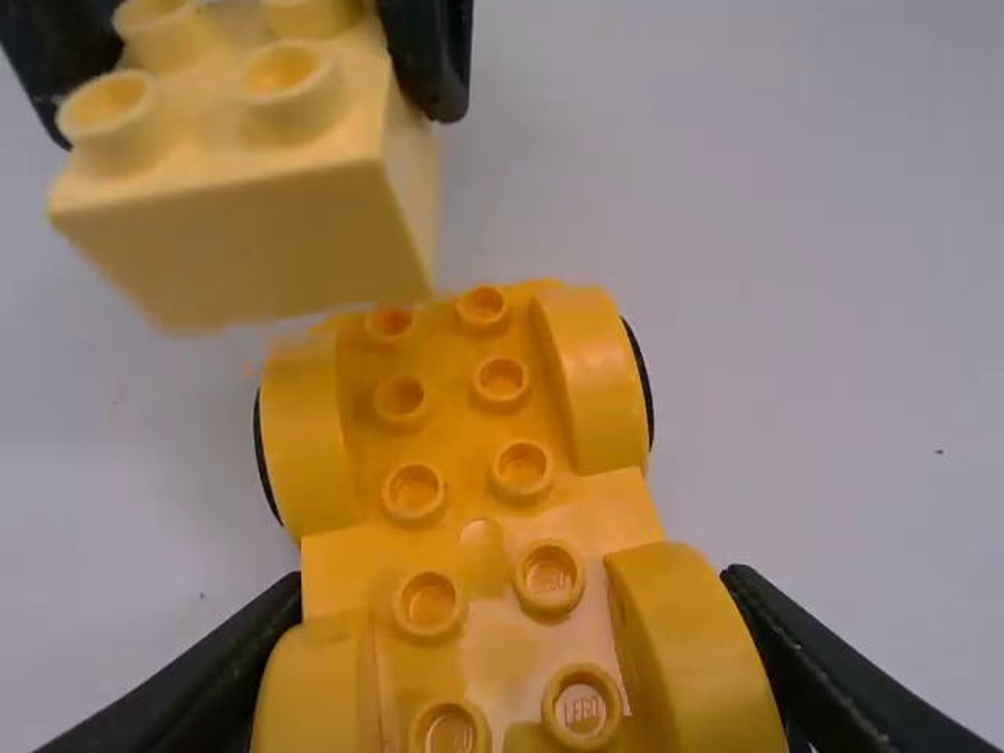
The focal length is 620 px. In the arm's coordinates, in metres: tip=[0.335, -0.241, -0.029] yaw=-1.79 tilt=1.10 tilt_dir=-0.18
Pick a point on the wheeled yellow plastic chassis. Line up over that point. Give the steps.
Wheeled yellow plastic chassis: at (479, 524)
Spot straight below the gripper: (518, 604)
Offset right in the picture ≈ -0.004 m
Offset up in the picture ≈ 0.006 m
Picture right, in the arm's axes = (cos(yaw), sin(yaw)) = (cos(-1.79), sin(-1.79)) = (-0.217, -0.976)
Picture up, in the arm's axes = (-sin(yaw), cos(yaw)) = (0.976, -0.217)
Move = offset right × picture right + offset up × picture up = -0.004 × (-0.217, -0.976) + 0.006 × (0.976, -0.217) = (0.007, 0.003) m
Target = tip + move = (0.335, -0.241) + (0.007, 0.003) = (0.342, -0.238) m
Length of the move = √(0.007² + 0.003²) = 0.008 m
Lined up to begin with (within 0.02 m)? 0.008 < 0.02, so yes
